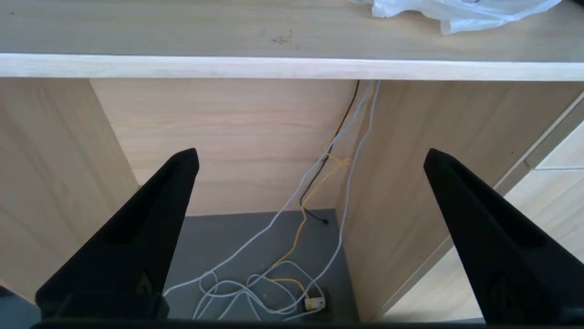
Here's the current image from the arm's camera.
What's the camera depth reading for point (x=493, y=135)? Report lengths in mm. It's 453 millimetres away.
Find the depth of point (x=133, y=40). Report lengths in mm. Roughly 214 millimetres.
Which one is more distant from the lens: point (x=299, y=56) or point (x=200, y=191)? Probably point (x=200, y=191).
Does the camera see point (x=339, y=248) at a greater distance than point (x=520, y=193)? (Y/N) Y
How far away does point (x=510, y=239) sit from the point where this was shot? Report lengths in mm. I'd say 84 millimetres.
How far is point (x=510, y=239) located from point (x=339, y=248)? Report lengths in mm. Best guess: 1143 millimetres.
